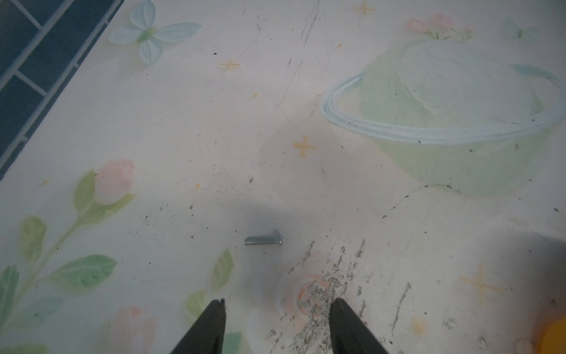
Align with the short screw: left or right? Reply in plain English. From what I can see, left.
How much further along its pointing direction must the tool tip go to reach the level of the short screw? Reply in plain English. 73 millimeters ahead.
